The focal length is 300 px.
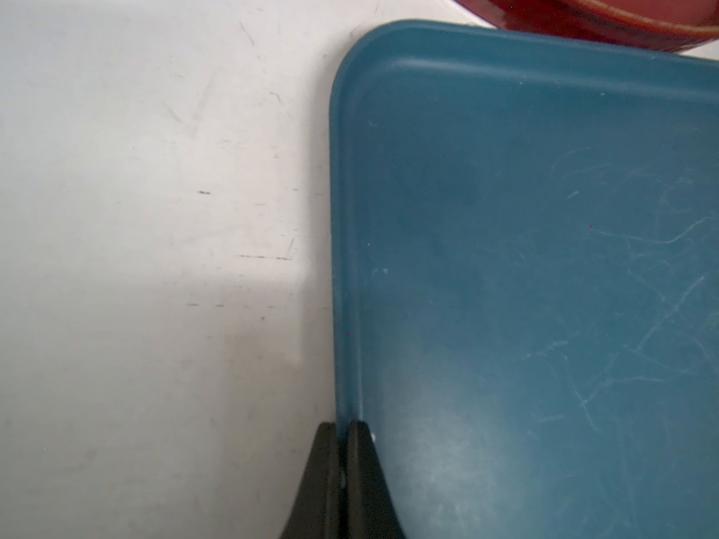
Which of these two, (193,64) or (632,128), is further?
(632,128)

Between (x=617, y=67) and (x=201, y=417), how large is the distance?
0.201m

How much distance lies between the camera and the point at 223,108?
0.099 meters

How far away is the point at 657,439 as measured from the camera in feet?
0.379

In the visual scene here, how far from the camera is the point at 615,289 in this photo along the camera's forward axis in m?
0.119

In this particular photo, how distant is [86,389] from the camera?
0.085 metres

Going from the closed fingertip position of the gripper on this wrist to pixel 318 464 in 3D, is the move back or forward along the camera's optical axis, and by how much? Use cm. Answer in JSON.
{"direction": "back", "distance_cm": 2.4}

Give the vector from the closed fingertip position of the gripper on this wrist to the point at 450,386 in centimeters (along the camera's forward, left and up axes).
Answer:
(0.8, -3.4, 1.2)

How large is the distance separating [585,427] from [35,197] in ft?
0.627

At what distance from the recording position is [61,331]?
0.085m

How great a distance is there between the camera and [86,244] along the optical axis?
0.088 m

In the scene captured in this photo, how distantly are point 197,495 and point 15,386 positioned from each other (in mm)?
58

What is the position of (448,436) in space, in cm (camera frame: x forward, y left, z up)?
(10.2, -2.9, -5.2)

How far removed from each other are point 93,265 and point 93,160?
31mm

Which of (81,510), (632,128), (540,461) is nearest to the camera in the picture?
(81,510)

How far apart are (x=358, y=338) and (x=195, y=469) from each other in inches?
2.39

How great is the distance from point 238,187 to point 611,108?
15.6 centimetres

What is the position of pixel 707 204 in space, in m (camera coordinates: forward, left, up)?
(0.135, -0.149, 0.026)

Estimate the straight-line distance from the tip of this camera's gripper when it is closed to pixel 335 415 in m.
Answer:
0.007

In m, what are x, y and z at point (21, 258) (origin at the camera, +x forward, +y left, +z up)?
(0.084, 0.098, 0.003)

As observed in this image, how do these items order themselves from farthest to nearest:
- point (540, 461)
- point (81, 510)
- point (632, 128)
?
1. point (632, 128)
2. point (540, 461)
3. point (81, 510)

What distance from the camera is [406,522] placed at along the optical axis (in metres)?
0.097

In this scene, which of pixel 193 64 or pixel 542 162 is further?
pixel 542 162

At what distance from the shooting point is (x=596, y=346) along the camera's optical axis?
4.51 inches

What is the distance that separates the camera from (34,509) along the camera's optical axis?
3.17 inches

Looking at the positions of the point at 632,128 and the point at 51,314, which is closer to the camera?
the point at 51,314

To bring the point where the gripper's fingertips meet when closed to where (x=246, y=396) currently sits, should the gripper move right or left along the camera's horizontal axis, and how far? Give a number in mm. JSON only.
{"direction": "left", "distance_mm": 32}
